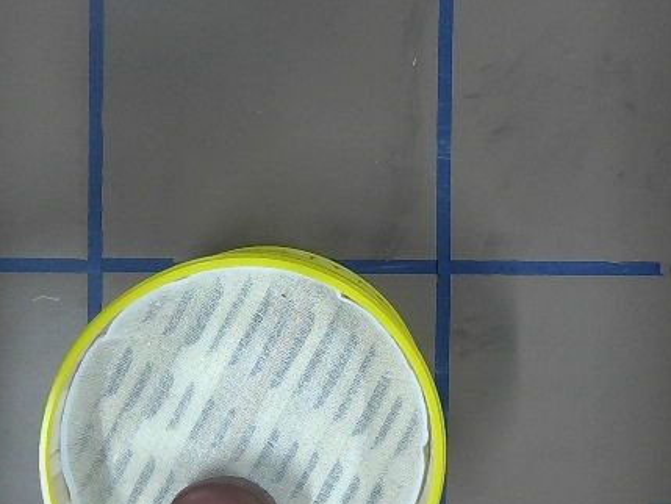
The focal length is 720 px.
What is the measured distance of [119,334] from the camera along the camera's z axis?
0.420 meters

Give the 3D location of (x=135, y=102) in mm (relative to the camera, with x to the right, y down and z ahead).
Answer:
(-139, -104, 512)

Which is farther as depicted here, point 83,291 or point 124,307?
point 83,291

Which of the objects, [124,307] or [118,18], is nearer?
[124,307]

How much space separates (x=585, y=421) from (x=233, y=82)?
0.346m

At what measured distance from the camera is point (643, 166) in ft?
1.646

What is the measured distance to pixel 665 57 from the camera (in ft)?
1.637

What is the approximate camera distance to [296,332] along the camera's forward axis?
425 mm

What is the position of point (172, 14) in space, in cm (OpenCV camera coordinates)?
(-11.3, -16.5, 51.0)

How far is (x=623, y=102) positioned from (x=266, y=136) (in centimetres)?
25.2

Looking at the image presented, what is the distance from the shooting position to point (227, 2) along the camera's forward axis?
50.9cm

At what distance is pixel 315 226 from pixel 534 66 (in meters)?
0.190

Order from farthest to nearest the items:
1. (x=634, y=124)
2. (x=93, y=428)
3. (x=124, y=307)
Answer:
(x=634, y=124) → (x=93, y=428) → (x=124, y=307)

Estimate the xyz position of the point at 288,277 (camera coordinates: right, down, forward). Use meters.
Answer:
(-0.027, 0.015, 0.420)

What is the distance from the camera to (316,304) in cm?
42.2

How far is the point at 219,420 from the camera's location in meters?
0.430

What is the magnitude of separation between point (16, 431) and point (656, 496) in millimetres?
458

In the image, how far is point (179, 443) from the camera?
0.430m

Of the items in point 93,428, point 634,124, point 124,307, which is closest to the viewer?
point 124,307

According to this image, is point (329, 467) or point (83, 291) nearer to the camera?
point (329, 467)

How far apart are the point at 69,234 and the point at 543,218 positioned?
1.093ft

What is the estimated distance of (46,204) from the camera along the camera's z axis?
0.516 m

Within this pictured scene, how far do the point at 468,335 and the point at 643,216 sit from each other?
150mm
